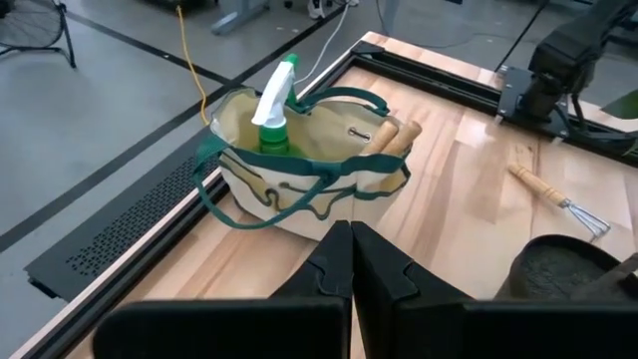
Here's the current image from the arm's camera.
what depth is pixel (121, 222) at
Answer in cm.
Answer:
56.5 cm
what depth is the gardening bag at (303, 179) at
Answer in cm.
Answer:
29.4 cm
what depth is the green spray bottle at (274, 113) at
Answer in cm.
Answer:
32.7 cm
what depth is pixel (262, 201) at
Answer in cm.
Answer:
32.8 cm
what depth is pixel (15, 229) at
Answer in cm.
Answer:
125.2 cm
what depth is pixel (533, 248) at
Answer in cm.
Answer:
31.9 cm
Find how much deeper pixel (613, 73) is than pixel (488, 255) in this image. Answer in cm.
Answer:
230.4 cm
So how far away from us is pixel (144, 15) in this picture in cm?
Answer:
250.6 cm
